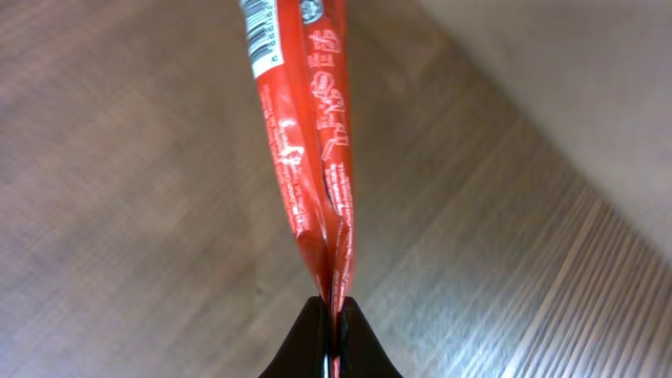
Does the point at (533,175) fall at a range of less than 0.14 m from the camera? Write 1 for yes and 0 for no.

0

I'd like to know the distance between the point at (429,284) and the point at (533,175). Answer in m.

Around 0.086 m

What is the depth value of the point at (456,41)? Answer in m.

Around 0.183 m

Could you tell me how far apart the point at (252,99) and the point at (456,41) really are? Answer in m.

Around 0.115 m

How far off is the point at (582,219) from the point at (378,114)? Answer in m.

Around 0.129 m

